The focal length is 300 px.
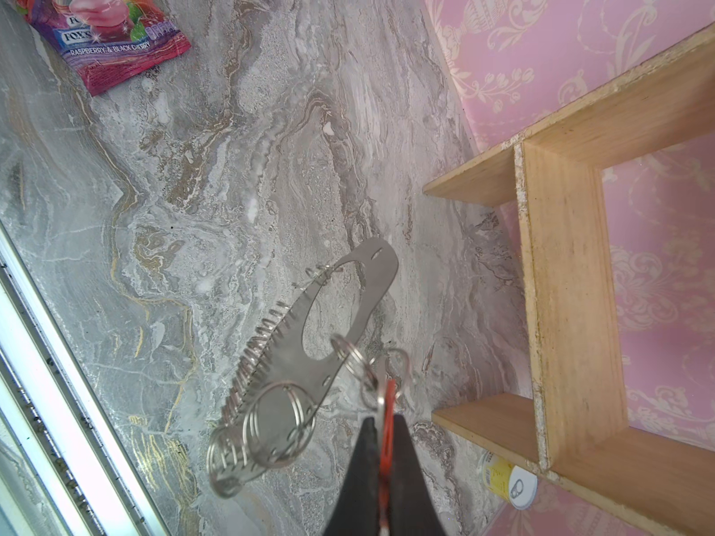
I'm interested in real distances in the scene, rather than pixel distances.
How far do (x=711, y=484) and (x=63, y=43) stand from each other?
795 mm

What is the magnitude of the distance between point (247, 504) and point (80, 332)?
10.60 inches

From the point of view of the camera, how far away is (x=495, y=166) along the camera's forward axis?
0.443m

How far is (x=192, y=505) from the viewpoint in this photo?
0.375 m

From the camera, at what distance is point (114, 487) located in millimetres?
351

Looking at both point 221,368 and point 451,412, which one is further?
point 451,412

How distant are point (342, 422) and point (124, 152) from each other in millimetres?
434

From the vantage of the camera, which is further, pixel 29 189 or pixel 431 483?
pixel 431 483

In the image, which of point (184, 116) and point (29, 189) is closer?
point (29, 189)

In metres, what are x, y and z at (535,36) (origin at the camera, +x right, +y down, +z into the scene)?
(0.310, -0.378, 0.490)

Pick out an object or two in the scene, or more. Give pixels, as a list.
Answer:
- keys [388,399]

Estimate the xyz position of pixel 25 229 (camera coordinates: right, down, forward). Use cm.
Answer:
(-33.9, -3.8, 34.0)

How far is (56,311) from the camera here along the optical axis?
1.129ft

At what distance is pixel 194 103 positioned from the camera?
41.6 cm

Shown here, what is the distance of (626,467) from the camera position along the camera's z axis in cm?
32.0

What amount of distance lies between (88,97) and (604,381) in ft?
2.410

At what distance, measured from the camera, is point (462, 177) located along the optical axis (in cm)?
49.1

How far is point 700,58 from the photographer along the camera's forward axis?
0.756 ft
